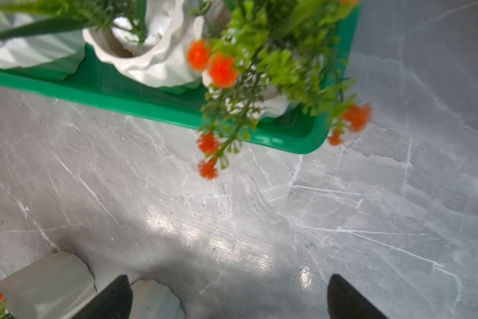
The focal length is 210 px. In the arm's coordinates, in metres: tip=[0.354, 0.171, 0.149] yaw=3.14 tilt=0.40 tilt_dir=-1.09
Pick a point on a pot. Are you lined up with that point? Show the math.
Pot: pixel (160, 62)
Where the gripper would land: (253, 203)
Error right in the image ≈ -0.064 m
Error up in the image ≈ 0.115 m
Image right, in the arm's axes = (cos(yaw), sin(yaw)) = (cos(3.14), sin(3.14)) = (-1.000, 0.002)
Image up, in the arm's axes = (-sin(yaw), cos(yaw)) = (-0.002, -1.000)
Move = error right * image right + error up * image up = -0.064 * (-1.000, 0.002) + 0.115 * (-0.002, -1.000) = (0.064, -0.115) m
New position = tip + move = (0.354, 0.171) + (0.064, -0.115) = (0.418, 0.056) m
Length of the move = sqrt(0.064^2 + (-0.115)^2) = 0.132 m
Lined up (within 0.02 m)? 0.132 >= 0.02, so no
